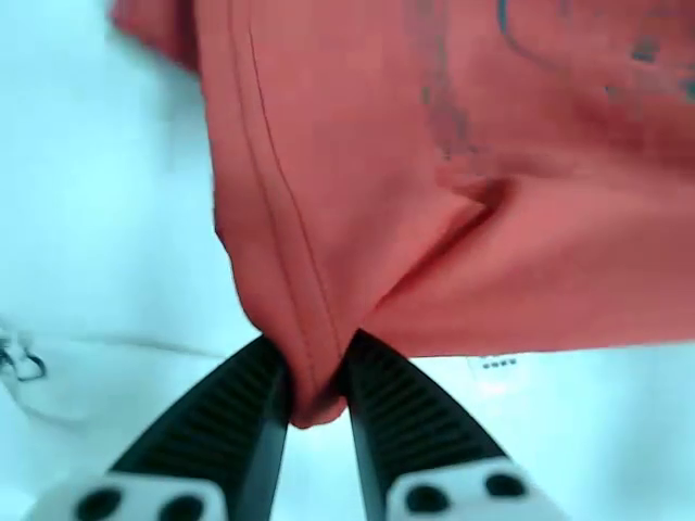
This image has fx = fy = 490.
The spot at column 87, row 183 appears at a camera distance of 22.9 centimeters.
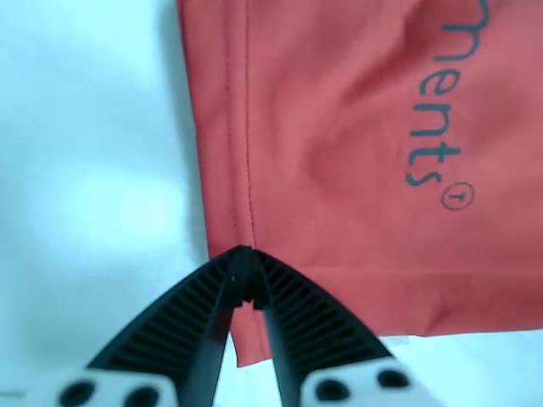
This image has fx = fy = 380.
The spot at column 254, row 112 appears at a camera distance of 12.8 centimeters.
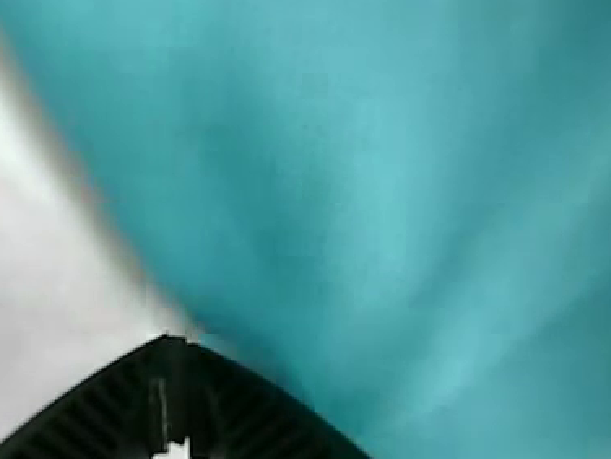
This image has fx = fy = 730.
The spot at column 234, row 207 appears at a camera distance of 13.0 centimeters.
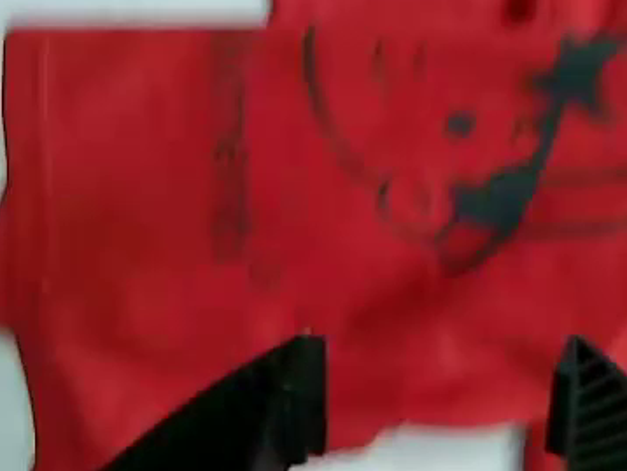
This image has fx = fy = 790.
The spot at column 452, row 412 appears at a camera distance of 26.6 centimeters.
